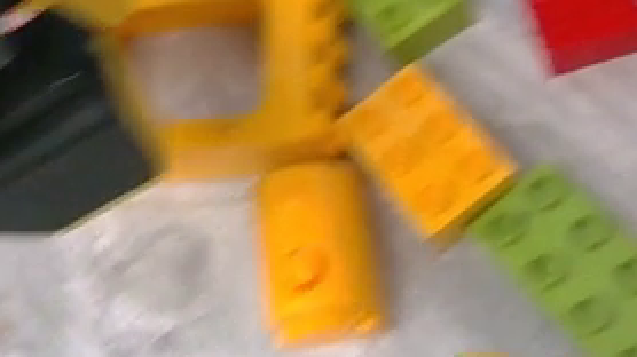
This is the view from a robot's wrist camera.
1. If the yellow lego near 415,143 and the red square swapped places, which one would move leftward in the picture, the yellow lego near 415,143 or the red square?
The red square
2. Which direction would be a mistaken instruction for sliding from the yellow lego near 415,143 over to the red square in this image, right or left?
Left
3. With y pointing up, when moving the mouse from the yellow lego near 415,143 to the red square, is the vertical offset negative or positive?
Positive
